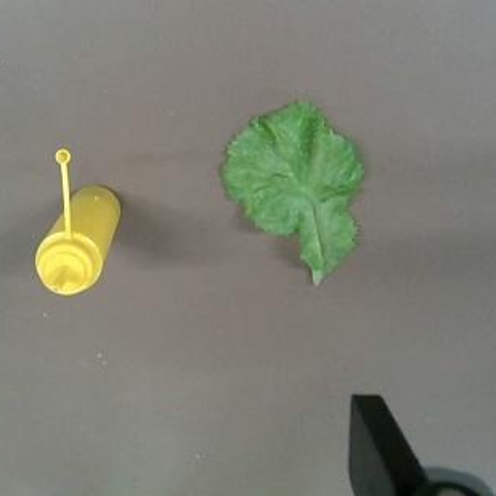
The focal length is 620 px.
(1) If the lettuce leaf and the yellow squeeze bottle @ (73, 251) swapped places, on which side of the yellow squeeze bottle @ (73, 251) would the lettuce leaf then be in the image, left or right?
(A) left (B) right
Solution: A
(2) A person stands in front of the camera, facing it. Which of their hands, right or left, is farther from the yellow squeeze bottle @ (73, 251)?
(A) left (B) right
Solution: A
(3) Does a band rising from the image's bottom edge touch the yellow squeeze bottle @ (73, 251) before it touches the lettuce leaf?
(A) no (B) yes
Solution: B
